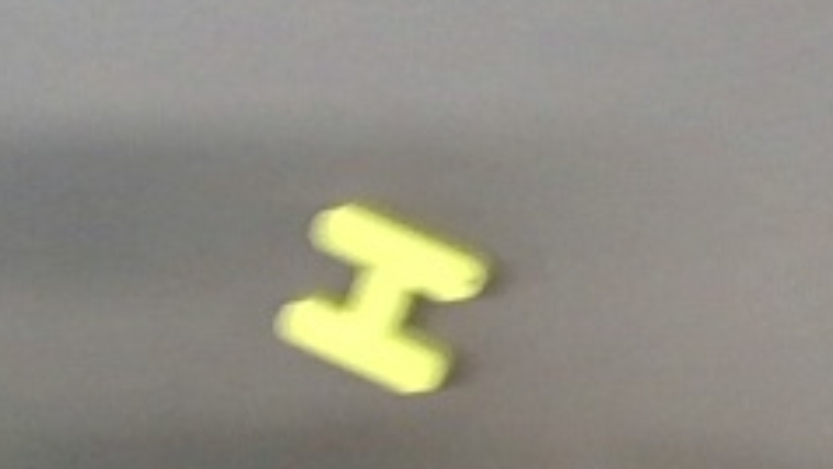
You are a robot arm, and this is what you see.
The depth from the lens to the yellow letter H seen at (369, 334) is 10.2 inches.
